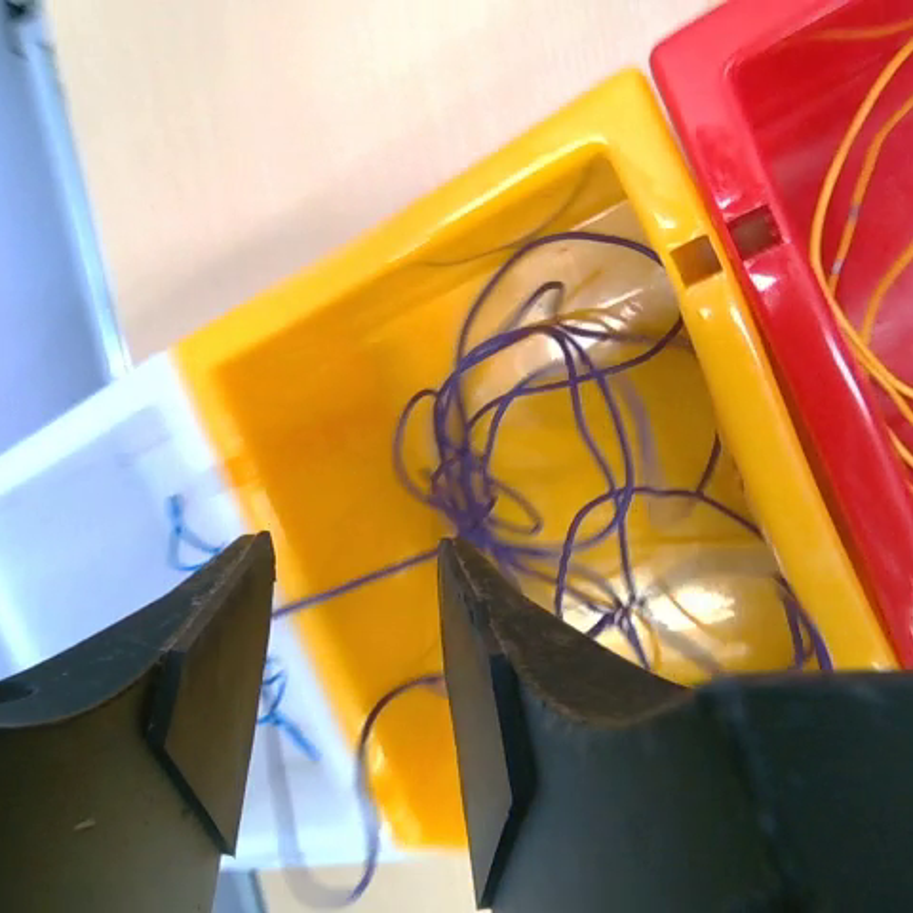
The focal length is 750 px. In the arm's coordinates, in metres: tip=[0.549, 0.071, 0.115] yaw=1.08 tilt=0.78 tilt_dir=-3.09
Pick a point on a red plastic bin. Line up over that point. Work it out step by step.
Red plastic bin: pixel (763, 84)
Where the gripper would land: (503, 452)
Error right in the image ≈ 0.066 m
Error up in the image ≈ 0.087 m
Image right, in the arm's axes = (cos(yaw), sin(yaw)) = (cos(1.08), sin(1.08)) = (0.471, 0.882)
Image up, in the arm's axes = (-sin(yaw), cos(yaw)) = (-0.882, 0.471)
Move = error right × image right + error up × image up = 0.066 × (0.471, 0.882) + 0.087 × (-0.882, 0.471) = (-0.046, 0.099) m
Goal = tip + move = (0.549, 0.071) + (-0.046, 0.099) = (0.503, 0.170) m
Length of the move = √((-0.046)² + 0.099²) = 0.109 m
Already lined up (within 0.02 m)? 0.109 ≥ 0.02, so no
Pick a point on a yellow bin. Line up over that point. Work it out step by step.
Yellow bin: pixel (303, 379)
Where the gripper would land: (503, 452)
Error right in the image ≈ -0.044 m
Error up in the image ≈ 0.025 m
Image right, in the arm's axes = (cos(yaw), sin(yaw)) = (cos(1.08), sin(1.08)) = (0.471, 0.882)
Image up, in the arm's axes = (-sin(yaw), cos(yaw)) = (-0.882, 0.471)
Move = error right × image right + error up × image up = -0.044 × (0.471, 0.882) + 0.025 × (-0.882, 0.471) = (-0.043, -0.027) m
Goal = tip + move = (0.549, 0.071) + (-0.043, -0.027) = (0.506, 0.044) m
Length of the move = √((-0.043)² + (-0.027)²) = 0.051 m
Already lined up (within 0.02 m)? 0.051 ≥ 0.02, so no
